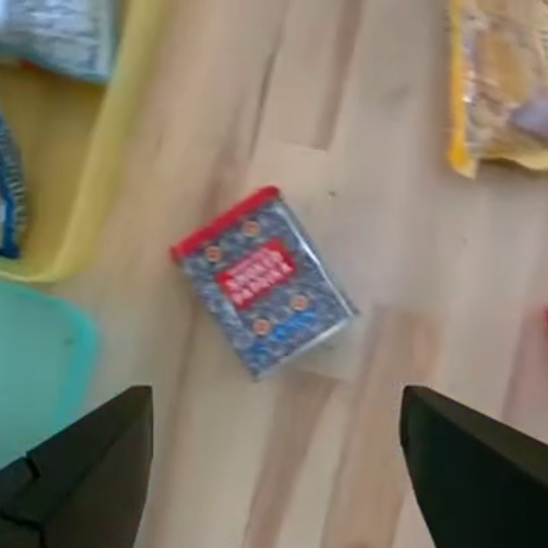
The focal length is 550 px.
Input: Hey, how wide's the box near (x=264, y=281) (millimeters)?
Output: Looks like 61 mm.
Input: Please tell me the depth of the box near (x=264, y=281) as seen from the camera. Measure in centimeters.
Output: Maybe 28.0 cm.
